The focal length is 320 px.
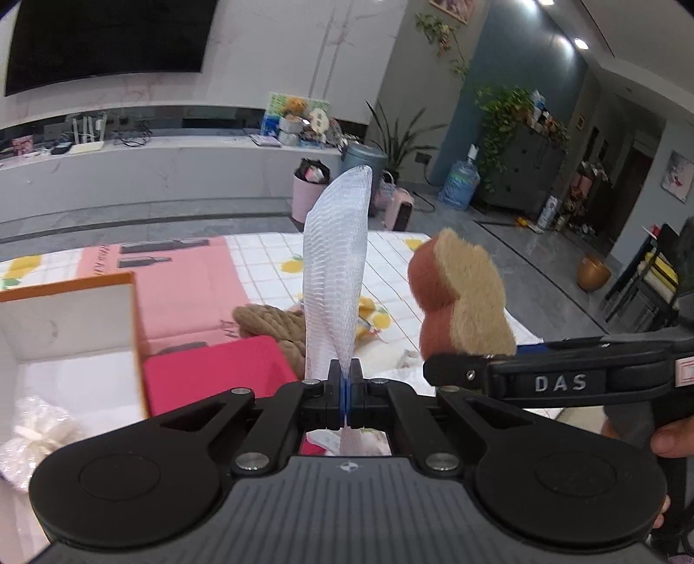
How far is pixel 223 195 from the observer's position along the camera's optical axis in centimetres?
160.6

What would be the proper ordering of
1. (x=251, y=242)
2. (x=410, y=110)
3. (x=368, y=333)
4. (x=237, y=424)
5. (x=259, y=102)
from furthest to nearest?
(x=410, y=110), (x=259, y=102), (x=251, y=242), (x=368, y=333), (x=237, y=424)

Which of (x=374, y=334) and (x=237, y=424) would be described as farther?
(x=374, y=334)

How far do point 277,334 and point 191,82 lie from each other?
5.562 feet

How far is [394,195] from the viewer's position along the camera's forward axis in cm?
175.6

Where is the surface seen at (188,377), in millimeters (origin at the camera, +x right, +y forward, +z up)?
(-115, 207, -62)

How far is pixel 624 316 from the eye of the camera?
1960mm

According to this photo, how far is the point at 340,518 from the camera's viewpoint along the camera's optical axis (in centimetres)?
4.4

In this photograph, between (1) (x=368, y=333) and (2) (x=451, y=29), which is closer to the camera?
(1) (x=368, y=333)

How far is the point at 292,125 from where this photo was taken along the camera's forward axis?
166.3 centimetres

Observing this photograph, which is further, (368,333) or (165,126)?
(165,126)

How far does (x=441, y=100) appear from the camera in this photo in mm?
2148

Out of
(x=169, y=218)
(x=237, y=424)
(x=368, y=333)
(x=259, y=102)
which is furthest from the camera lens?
(x=259, y=102)

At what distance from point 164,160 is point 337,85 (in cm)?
113.4

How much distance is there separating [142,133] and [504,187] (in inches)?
115.91

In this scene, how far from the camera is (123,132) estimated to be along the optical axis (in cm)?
128.2

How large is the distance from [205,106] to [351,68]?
0.914 meters

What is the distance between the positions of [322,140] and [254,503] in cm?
201.1

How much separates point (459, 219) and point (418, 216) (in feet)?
1.481

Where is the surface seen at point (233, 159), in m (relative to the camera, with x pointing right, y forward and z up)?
(-0.596, 1.516, 0.673)

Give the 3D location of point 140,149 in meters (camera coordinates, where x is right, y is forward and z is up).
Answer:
(-0.998, 1.219, 0.674)

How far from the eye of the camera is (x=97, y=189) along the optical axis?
3.926 feet

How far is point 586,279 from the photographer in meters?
1.996
